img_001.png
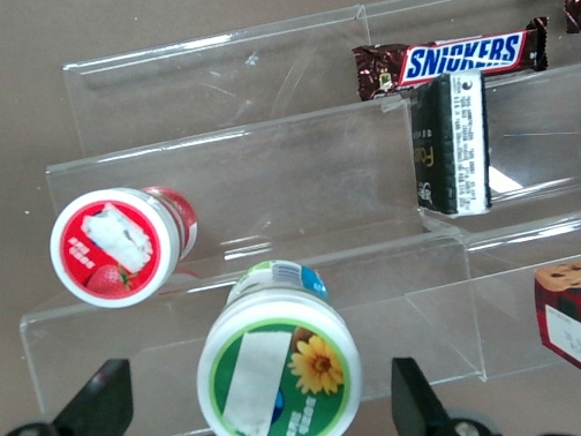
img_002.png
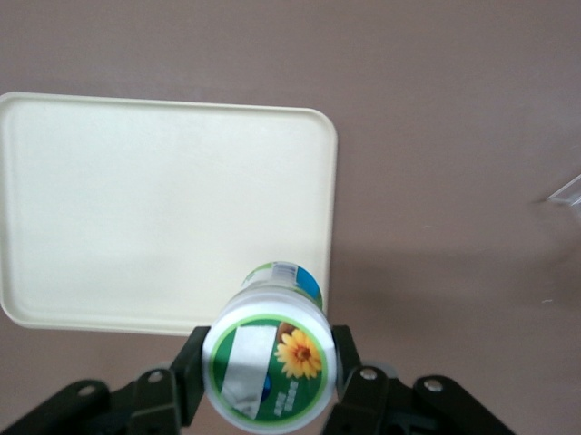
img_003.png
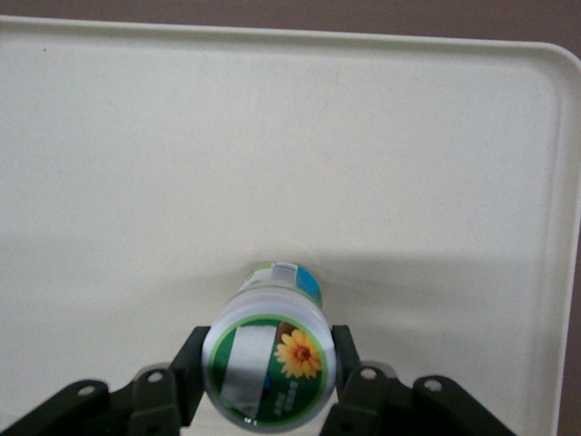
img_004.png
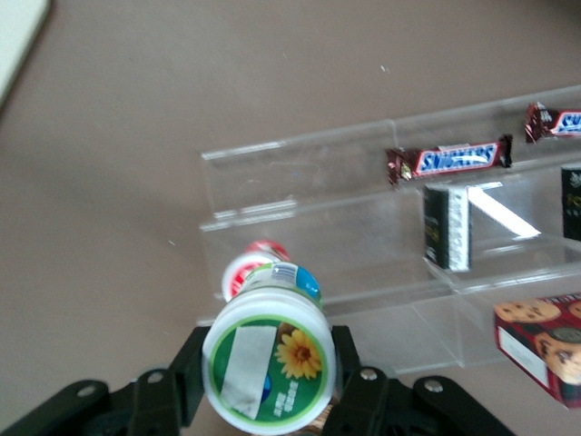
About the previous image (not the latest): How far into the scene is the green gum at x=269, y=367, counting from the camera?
The image puts the green gum at x=269, y=367 at a depth of 5.3 inches.
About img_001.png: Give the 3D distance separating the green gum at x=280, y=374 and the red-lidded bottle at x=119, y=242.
The distance of the green gum at x=280, y=374 from the red-lidded bottle at x=119, y=242 is about 4.0 inches.
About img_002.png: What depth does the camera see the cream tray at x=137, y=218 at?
The cream tray at x=137, y=218 appears at a camera distance of 16.1 inches.
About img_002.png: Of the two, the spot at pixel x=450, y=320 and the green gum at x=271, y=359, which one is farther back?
Of the pair the spot at pixel x=450, y=320 and the green gum at x=271, y=359, the one farther out is the spot at pixel x=450, y=320.
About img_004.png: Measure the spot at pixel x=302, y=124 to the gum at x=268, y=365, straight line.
The distance of the spot at pixel x=302, y=124 from the gum at x=268, y=365 is about 13.9 inches.
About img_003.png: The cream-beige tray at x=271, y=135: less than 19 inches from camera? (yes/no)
yes
